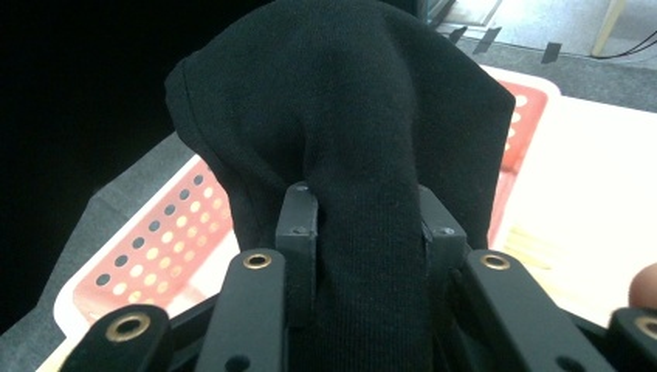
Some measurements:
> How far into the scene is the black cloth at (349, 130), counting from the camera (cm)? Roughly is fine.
8
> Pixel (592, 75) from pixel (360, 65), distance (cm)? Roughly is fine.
151
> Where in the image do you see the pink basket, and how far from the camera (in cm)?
(161, 250), 25 centimetres
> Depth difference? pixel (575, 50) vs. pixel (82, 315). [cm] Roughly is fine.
111
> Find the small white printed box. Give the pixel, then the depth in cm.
not in the image
